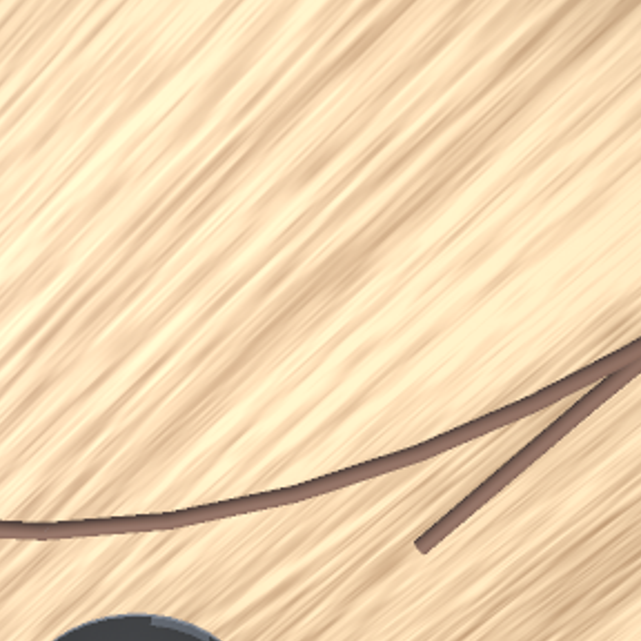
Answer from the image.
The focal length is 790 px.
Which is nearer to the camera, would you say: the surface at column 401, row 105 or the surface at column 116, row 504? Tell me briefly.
the surface at column 401, row 105
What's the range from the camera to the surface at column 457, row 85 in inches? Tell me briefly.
About 5.6in.
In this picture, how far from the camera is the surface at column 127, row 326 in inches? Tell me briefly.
6.0in, roughly.
